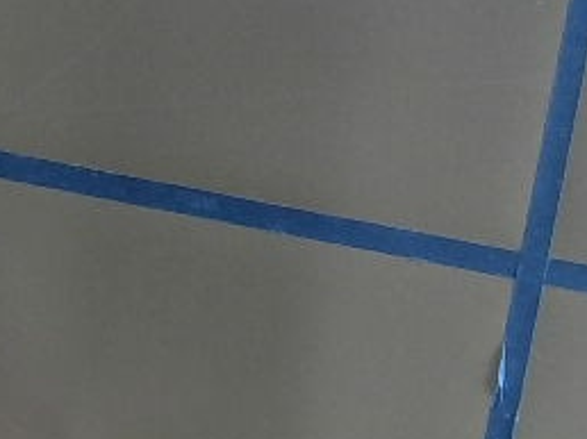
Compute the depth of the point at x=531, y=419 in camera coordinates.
376 mm
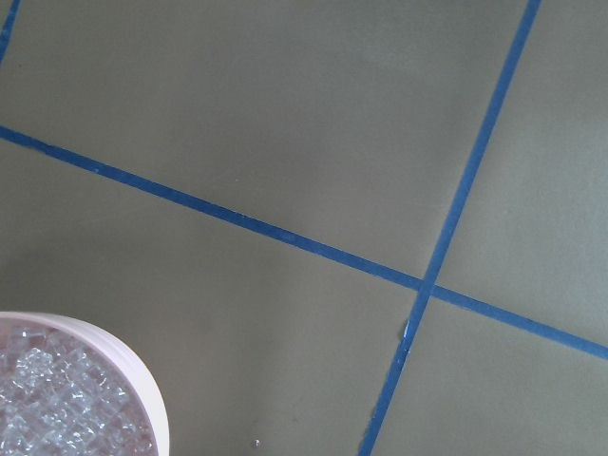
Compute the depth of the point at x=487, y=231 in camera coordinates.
362 mm
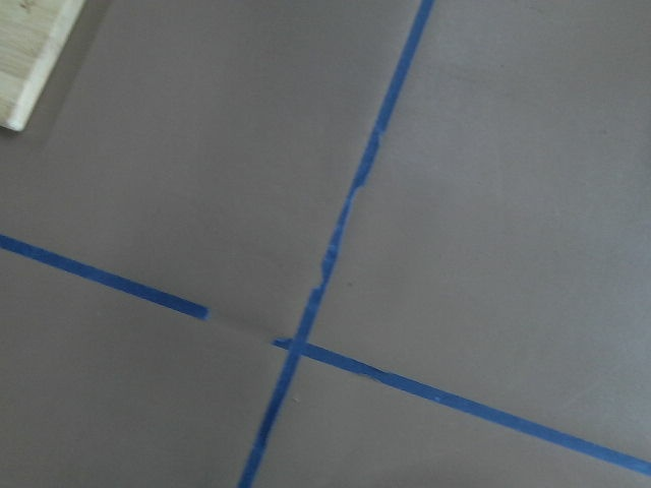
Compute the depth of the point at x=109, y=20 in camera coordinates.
370 mm
